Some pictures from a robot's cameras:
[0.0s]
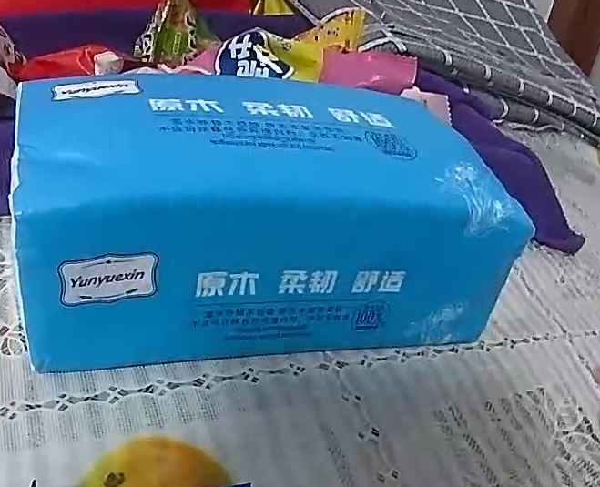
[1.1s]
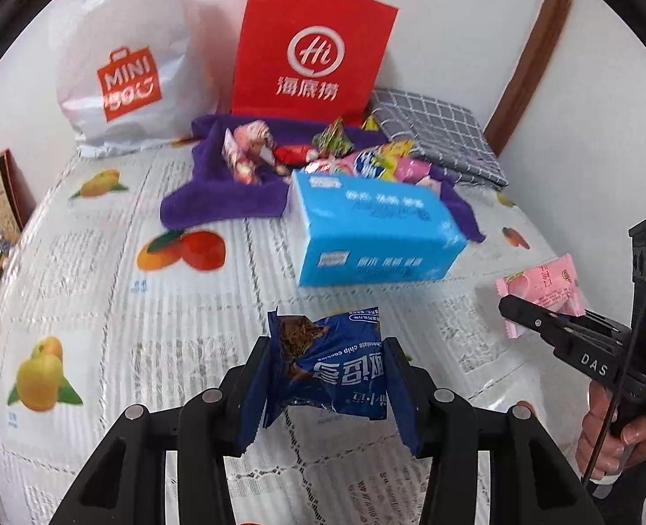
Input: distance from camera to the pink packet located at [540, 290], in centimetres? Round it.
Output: 17 centimeters.
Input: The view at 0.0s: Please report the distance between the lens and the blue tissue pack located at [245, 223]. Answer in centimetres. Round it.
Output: 14 centimeters.
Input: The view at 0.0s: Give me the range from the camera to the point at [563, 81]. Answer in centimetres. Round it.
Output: 51 centimeters.
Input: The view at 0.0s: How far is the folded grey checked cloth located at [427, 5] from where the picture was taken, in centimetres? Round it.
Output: 50 centimeters.
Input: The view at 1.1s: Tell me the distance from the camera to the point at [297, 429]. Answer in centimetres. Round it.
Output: 14 centimeters.
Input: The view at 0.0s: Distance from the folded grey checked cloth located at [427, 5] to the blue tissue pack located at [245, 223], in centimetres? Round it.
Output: 46 centimeters.
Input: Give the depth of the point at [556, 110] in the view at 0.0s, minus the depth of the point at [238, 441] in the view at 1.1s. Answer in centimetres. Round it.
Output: 41 centimeters.
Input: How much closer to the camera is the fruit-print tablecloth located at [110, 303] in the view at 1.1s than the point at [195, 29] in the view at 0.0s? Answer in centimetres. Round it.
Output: 17 centimeters.
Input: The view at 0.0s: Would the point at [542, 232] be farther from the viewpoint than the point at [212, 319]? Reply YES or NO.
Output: YES.
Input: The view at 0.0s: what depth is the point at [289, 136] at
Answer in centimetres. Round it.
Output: 16 centimeters.
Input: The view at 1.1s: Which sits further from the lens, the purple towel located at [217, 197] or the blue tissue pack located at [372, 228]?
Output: The purple towel.
